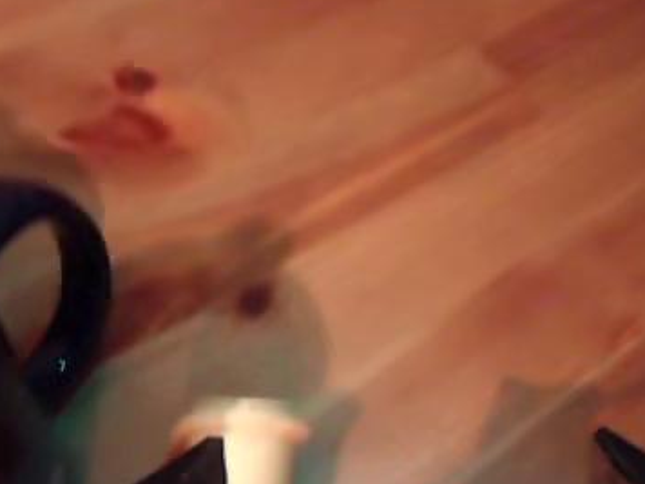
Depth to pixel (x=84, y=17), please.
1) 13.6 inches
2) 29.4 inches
1
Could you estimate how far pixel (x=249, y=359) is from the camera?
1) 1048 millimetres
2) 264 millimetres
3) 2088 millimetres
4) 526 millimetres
2
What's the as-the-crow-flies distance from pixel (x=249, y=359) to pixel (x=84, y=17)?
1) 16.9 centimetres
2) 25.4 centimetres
1
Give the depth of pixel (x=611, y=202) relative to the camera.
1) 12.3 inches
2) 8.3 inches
1
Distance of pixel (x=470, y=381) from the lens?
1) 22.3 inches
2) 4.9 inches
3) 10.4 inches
3
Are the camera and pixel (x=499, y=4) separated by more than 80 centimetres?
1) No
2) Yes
1
